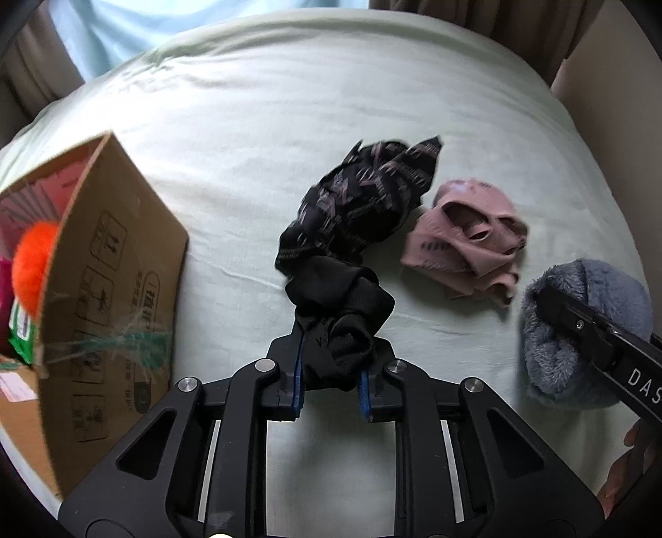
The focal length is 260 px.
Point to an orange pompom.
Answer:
[35,265]

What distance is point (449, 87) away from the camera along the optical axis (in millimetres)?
221

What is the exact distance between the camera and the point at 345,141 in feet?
0.57

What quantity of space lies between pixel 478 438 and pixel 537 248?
15.1 cm

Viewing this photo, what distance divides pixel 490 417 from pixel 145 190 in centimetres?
16.9

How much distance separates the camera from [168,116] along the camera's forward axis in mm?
199

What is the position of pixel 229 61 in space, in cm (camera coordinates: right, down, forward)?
(-13.7, -26.5, 25.0)

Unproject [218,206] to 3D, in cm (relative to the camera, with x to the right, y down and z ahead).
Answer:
(-7.1, -3.2, 14.8)

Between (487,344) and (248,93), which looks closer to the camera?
(487,344)

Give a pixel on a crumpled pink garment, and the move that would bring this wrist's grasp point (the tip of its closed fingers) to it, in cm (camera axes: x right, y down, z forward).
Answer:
(468, 244), offset (6.1, -4.0, -2.9)

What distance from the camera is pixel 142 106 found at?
8.64 inches

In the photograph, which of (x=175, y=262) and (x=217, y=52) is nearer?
(x=175, y=262)

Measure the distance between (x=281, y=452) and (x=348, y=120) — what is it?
0.23m

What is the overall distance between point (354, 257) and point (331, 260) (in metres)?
0.02

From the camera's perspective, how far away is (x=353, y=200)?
0.10 meters

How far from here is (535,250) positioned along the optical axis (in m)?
0.14

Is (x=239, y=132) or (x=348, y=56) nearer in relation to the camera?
(x=239, y=132)

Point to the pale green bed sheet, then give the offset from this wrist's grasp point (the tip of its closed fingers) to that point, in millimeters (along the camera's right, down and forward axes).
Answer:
[248,124], offset (-68, -145, 53)

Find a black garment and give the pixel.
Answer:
(344, 306)

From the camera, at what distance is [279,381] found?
74mm

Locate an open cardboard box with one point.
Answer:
(112, 298)

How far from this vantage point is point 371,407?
63 millimetres
